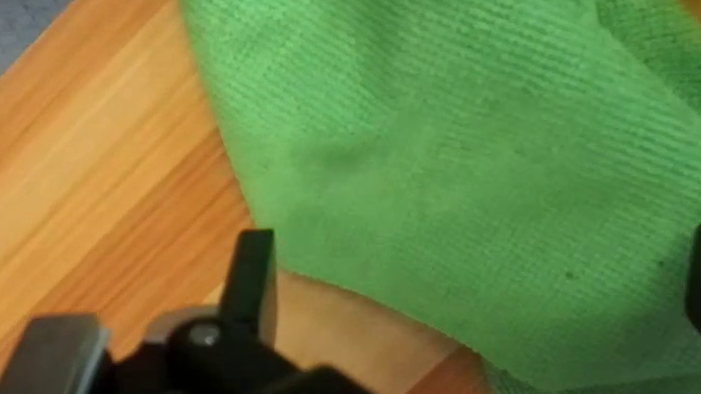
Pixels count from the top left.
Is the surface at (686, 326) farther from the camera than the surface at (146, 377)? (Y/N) Y
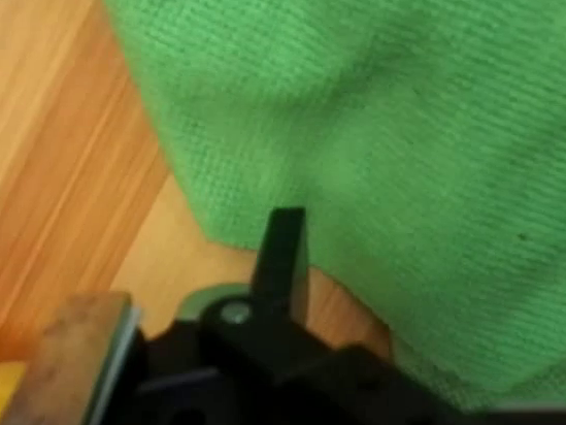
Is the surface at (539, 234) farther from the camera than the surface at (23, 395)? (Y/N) Y
